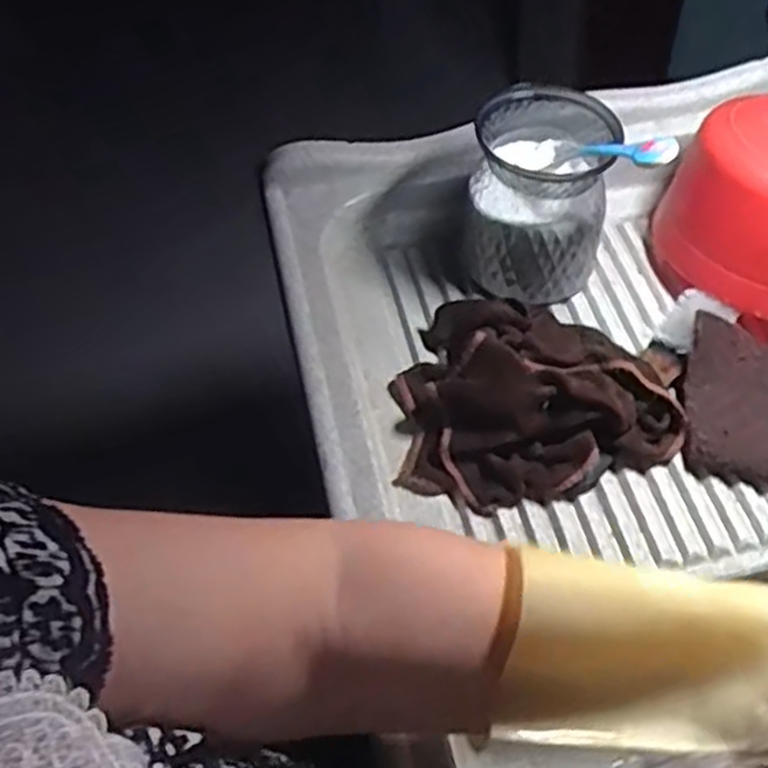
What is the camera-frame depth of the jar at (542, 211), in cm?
62.3
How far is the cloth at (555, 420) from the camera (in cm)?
56.2
